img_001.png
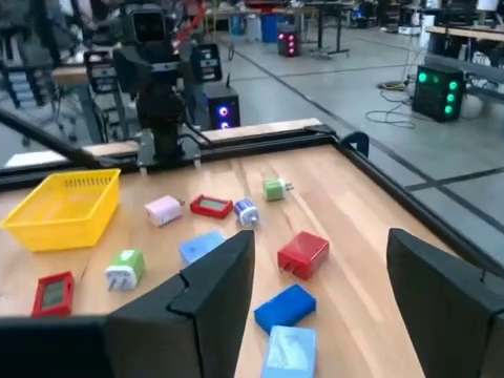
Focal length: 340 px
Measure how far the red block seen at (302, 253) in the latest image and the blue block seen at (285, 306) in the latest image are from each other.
about 7.8cm
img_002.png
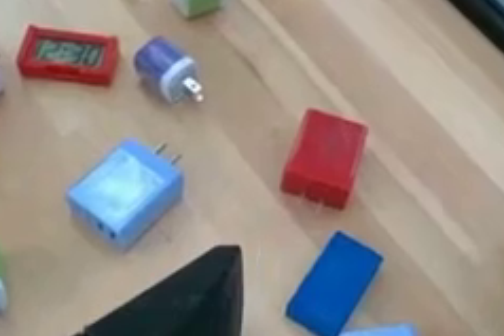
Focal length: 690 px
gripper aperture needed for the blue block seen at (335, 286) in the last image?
about 3.6cm
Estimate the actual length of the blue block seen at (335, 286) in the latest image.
about 6.4cm
